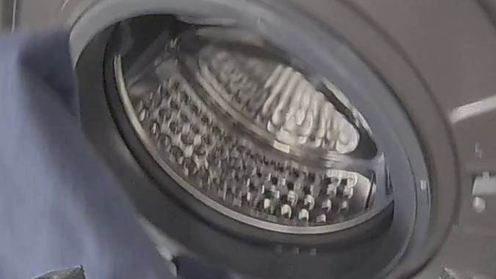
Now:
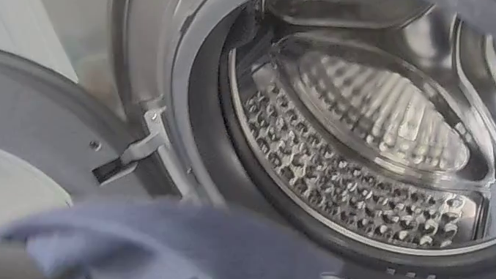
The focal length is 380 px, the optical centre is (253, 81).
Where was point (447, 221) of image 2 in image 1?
[341, 198]
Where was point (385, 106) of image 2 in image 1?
[283, 93]
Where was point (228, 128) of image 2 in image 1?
[119, 127]
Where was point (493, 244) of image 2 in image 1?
[363, 222]
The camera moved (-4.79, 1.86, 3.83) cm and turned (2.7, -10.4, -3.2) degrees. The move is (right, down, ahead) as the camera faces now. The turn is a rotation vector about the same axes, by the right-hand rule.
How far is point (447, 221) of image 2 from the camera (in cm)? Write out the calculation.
Match in image 1: (341, 198)
Lens distortion: too large to triangulate
Estimated depth: about 47.0 cm
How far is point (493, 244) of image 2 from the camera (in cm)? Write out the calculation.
Match in image 1: (363, 222)
Lens distortion: too large to triangulate
Estimated depth: about 28.4 cm
